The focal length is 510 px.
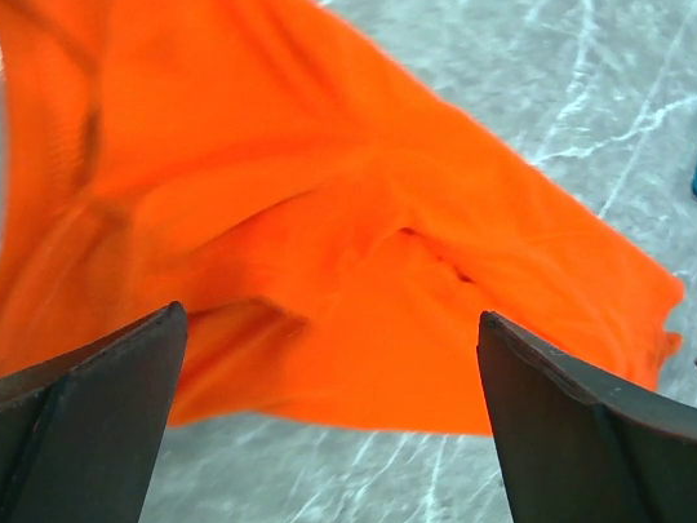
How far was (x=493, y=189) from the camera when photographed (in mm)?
334

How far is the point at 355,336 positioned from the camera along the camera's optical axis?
0.978 feet

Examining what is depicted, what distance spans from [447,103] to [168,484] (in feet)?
0.847

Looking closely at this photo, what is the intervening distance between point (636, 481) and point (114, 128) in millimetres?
205

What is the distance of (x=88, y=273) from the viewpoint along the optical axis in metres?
0.200

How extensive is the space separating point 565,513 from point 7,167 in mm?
217

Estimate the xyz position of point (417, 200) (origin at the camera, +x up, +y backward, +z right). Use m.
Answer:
(0.035, -0.293, 0.040)

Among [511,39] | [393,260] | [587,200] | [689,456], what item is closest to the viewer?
[689,456]

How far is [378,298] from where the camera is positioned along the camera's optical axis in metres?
0.300

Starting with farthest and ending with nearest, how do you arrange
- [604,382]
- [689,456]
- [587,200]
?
[587,200], [604,382], [689,456]

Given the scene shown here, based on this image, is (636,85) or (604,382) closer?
(604,382)

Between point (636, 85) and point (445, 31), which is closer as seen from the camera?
point (445, 31)

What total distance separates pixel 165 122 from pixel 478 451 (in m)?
0.334

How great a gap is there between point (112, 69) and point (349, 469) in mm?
264

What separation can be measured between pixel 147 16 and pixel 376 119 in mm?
118

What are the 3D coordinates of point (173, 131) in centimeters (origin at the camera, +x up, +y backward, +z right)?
(5.6, -21.6, -7.5)

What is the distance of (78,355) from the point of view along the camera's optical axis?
104mm

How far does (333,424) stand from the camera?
30.4cm

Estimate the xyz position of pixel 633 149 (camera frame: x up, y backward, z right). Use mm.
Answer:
(101, -451, 257)

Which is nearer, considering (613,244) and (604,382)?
(604,382)

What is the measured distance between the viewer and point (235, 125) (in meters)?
0.232

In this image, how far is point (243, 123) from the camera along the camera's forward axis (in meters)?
0.234

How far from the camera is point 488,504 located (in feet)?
1.386
